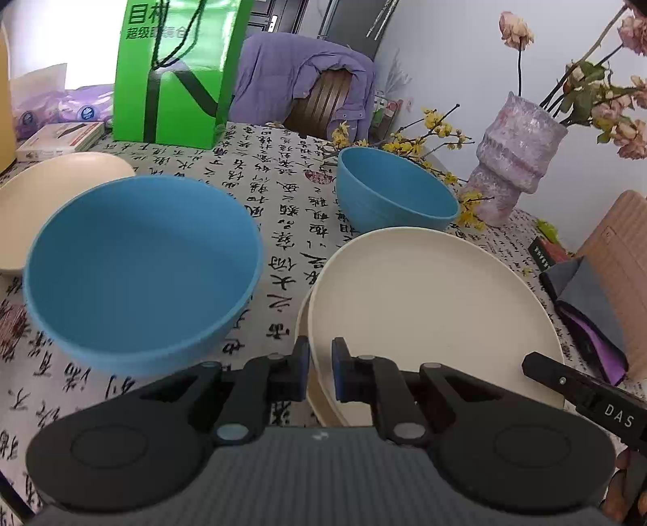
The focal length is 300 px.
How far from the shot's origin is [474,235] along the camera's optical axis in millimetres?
439

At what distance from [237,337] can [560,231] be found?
83.3 centimetres

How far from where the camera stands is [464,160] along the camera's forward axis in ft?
3.578

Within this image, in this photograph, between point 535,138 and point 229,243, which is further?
point 535,138

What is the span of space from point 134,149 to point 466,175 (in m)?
1.134

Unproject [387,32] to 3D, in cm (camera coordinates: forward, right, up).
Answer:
(208.3, 59.3, 215.7)

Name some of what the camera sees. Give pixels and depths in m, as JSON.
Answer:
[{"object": "cream plate", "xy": [429, 308], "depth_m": 0.220}, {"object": "big blue bowl", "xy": [142, 275], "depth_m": 0.199}, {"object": "green paper bag", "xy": [178, 73], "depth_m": 0.309}]

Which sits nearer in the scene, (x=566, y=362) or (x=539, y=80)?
(x=566, y=362)

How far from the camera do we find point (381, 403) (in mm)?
72

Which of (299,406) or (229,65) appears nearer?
(299,406)

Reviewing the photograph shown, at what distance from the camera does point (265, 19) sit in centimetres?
318.3

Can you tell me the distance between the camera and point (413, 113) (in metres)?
1.546

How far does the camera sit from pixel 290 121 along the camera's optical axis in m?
0.962

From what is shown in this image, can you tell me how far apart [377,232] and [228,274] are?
10.9cm

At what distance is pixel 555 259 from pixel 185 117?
64.6cm

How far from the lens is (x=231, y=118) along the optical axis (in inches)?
36.01

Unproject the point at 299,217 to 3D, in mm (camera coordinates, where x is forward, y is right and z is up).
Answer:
(330, -25, 57)

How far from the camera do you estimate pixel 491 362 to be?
198 mm
